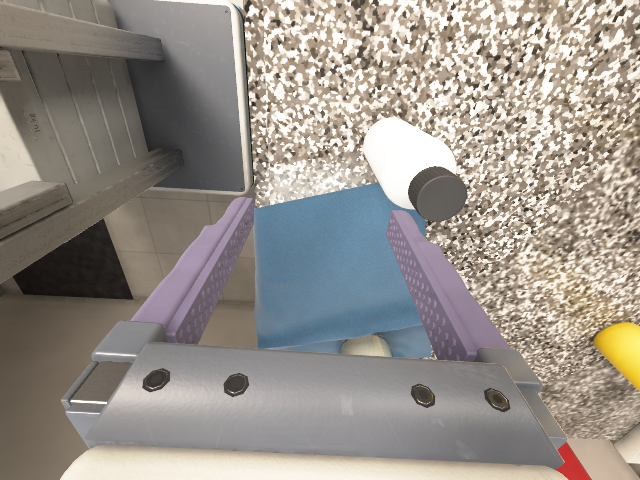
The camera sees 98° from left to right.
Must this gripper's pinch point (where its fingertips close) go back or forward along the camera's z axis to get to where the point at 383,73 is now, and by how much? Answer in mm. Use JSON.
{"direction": "forward", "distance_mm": 103}

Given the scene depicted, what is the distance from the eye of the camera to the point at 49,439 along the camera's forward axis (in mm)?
960

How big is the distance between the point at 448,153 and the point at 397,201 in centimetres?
4.6

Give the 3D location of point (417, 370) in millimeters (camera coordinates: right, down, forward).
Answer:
(21, 28, 60)

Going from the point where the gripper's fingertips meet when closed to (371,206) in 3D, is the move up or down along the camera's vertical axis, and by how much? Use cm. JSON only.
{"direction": "up", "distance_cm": 2.7}

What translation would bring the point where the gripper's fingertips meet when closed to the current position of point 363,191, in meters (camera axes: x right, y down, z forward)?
(0.050, -0.043, 0.162)

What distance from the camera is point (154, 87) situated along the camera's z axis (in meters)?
0.832

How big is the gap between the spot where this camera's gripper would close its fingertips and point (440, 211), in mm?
72

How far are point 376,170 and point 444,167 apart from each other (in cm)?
5.9

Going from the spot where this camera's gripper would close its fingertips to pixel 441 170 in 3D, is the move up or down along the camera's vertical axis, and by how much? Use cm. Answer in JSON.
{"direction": "up", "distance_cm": 2.7}

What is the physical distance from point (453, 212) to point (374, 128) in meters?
0.145

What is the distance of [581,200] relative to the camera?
0.335 metres

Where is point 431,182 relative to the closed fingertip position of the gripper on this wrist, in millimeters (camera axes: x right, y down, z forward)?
(63, -19, -7)

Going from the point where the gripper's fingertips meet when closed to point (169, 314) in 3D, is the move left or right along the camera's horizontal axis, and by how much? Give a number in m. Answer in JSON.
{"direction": "left", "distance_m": 0.044}

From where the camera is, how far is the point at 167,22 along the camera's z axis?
2.471ft

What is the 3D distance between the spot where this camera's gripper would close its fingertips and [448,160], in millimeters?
96

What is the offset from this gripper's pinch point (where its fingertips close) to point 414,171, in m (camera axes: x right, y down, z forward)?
(0.061, -0.031, 0.015)

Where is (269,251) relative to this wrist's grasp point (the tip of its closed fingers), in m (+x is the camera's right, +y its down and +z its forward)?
(-0.069, 0.029, 0.204)

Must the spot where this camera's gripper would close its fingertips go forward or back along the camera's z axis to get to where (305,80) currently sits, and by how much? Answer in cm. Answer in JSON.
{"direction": "forward", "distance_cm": 10.6}

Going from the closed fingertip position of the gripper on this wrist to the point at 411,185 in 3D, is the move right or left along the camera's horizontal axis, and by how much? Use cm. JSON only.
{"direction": "right", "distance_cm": 5.8}
